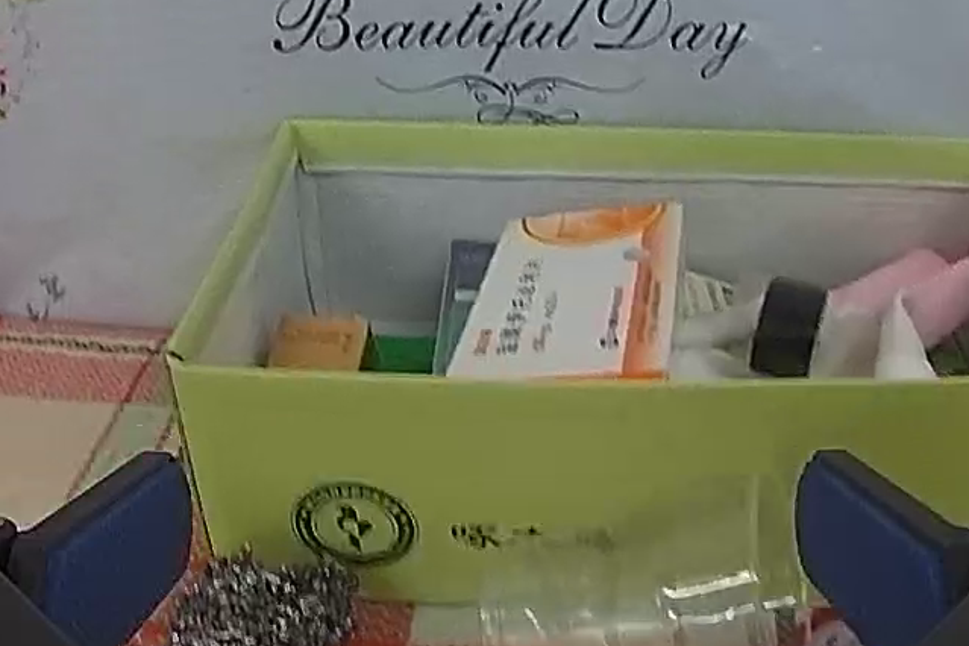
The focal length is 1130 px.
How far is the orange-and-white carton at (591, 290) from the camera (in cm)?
36.9
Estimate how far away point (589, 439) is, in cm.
28.8
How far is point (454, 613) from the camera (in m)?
0.321
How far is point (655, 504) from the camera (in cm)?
29.8
